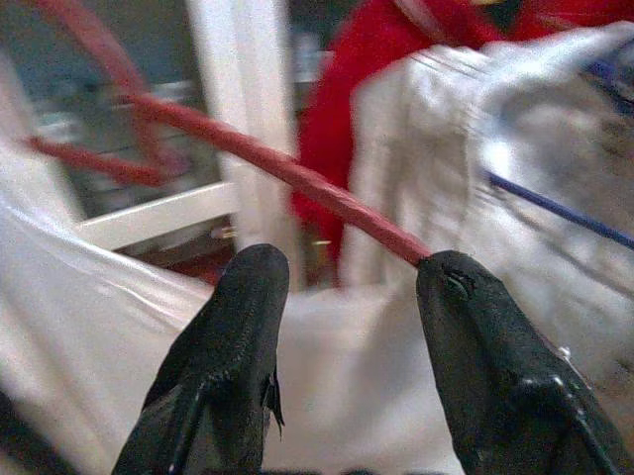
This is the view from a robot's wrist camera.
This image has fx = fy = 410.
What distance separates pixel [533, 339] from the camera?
63 millimetres
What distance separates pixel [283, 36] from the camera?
623 millimetres
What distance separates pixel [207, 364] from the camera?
61 millimetres
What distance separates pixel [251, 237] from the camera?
836 millimetres
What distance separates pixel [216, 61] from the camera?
612 millimetres
